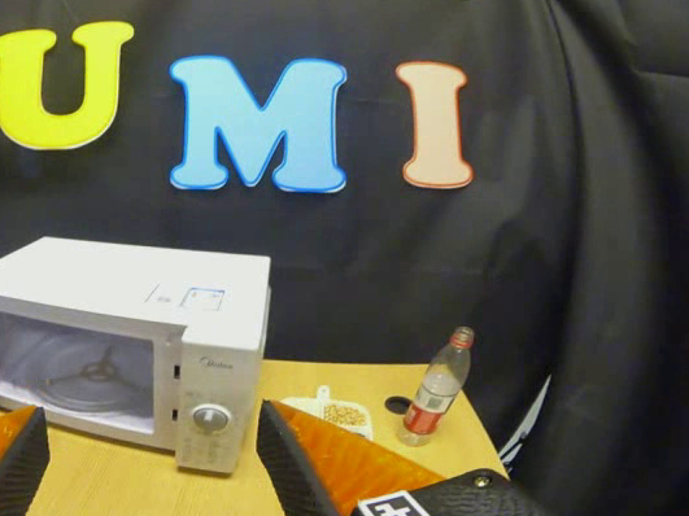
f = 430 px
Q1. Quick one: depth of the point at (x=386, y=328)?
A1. The point at (x=386, y=328) sits about 88.1 centimetres away.

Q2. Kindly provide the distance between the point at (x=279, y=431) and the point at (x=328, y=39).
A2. Looks like 81.1 centimetres.

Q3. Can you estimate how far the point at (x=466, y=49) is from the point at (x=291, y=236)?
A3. Roughly 61.2 centimetres.

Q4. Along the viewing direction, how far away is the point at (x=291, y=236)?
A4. I'd say 79.8 centimetres.

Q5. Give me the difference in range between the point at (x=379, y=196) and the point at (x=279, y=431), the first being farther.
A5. By about 68.7 centimetres.

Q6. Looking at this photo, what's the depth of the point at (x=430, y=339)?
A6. Estimated at 90.7 centimetres.

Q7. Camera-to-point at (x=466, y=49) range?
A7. Close to 79.4 centimetres.

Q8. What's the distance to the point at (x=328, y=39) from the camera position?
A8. The point at (x=328, y=39) sits about 72.9 centimetres away.

